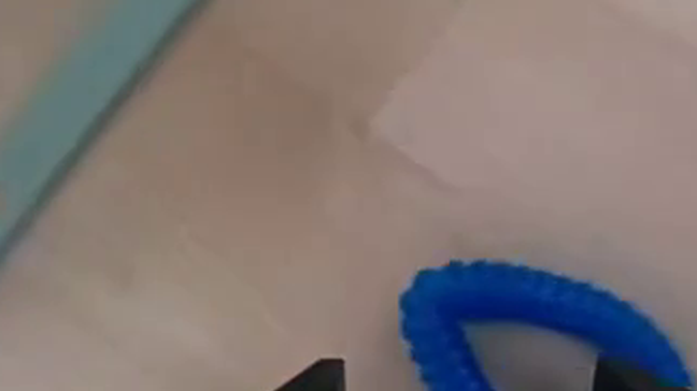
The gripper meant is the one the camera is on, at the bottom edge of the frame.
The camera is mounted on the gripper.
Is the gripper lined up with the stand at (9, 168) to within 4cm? No
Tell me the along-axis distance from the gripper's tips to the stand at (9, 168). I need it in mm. 34mm
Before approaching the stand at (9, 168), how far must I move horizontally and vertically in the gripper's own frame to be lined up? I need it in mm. 87mm to the left / 27mm up
